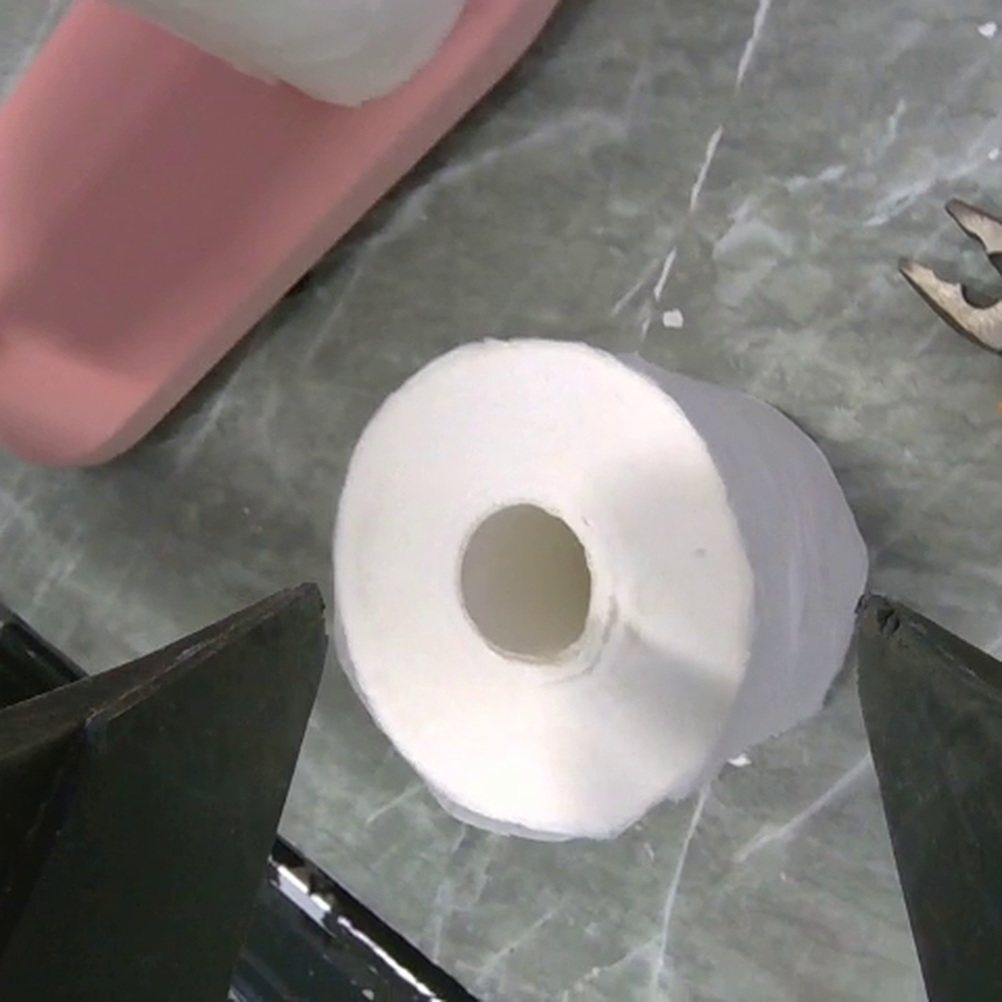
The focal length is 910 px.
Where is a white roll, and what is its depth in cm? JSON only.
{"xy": [598, 547], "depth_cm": 19.5}
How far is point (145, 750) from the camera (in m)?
0.094
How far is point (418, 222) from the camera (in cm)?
34.7
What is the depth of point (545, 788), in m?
0.198
